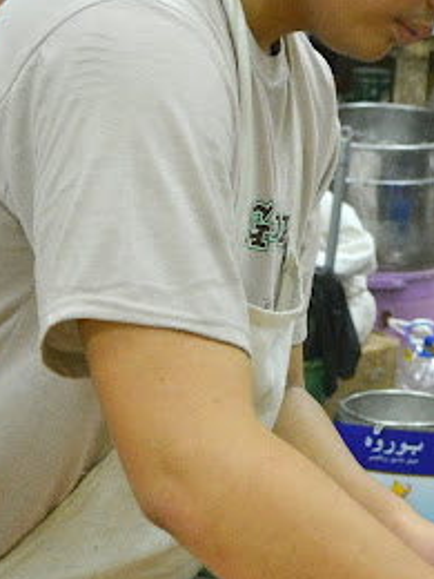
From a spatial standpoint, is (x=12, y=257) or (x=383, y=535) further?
(x=12, y=257)

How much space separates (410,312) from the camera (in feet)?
15.4

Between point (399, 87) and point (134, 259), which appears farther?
point (399, 87)

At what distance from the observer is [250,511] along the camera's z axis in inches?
47.3

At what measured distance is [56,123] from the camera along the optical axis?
125cm

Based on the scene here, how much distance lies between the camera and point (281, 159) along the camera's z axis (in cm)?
164

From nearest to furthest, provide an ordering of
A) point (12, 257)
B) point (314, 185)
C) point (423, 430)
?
point (12, 257) < point (314, 185) < point (423, 430)

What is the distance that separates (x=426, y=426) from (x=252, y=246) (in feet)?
7.33

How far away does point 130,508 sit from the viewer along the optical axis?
1.60m

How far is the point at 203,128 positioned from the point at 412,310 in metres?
3.49

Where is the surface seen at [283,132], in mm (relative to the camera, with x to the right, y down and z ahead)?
(67, -156, 1645)

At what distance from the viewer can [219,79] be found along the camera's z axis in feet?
4.27

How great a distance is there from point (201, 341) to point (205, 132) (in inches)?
6.4

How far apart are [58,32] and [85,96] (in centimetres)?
7

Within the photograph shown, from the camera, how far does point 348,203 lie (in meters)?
4.57

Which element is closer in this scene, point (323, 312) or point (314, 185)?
point (314, 185)

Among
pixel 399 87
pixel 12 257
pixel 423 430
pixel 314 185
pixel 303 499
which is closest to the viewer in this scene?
pixel 303 499

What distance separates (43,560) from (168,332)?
51cm

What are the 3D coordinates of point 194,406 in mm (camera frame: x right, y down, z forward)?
(-16, 86, 1207)

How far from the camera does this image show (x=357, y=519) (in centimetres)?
121

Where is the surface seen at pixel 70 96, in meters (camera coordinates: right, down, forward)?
(-0.11, -0.14, 1.25)

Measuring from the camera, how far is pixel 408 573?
1.21 m

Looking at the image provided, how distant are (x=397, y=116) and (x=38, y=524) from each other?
3.48 metres
